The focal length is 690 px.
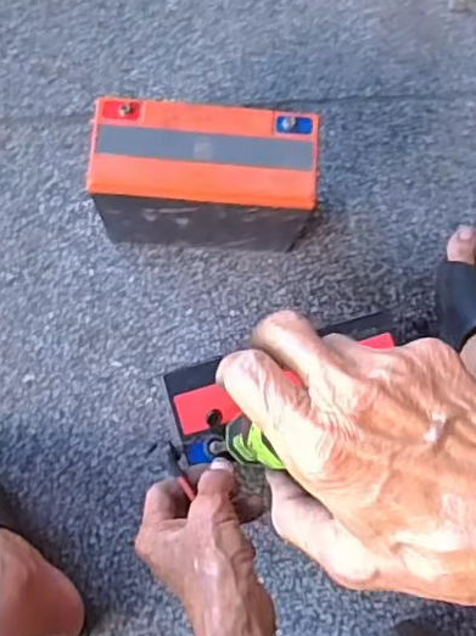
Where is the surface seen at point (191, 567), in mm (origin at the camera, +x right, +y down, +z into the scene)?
(-27, 145, 403)

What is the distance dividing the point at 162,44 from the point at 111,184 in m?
0.285

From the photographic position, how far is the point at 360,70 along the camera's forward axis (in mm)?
758

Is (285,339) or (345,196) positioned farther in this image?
(345,196)

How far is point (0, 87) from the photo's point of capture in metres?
0.727

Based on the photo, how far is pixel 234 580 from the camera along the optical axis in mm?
395

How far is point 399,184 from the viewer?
2.429 feet

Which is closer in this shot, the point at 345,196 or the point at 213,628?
the point at 213,628

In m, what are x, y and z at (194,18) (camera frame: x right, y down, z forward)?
(-0.049, -0.335, 0.757)

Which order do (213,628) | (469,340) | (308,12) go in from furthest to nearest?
1. (308,12)
2. (469,340)
3. (213,628)

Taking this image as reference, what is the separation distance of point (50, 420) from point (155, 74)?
0.384 metres

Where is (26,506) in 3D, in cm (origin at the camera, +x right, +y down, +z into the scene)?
(-20.4, 18.0, 65.5)

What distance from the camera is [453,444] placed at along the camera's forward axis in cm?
24.4

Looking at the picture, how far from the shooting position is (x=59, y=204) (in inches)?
27.71

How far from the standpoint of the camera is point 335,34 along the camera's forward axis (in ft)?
2.508

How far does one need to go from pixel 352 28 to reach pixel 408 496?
25.89 inches

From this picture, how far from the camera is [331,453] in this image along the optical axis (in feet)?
0.796

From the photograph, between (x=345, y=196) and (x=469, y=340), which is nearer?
(x=469, y=340)

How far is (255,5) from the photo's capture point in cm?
76.7

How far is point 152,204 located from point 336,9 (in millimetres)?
369

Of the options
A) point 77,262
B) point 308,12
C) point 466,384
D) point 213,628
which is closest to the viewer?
point 466,384

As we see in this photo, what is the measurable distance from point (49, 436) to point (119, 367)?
9.6 cm

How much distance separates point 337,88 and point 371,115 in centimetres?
4.7
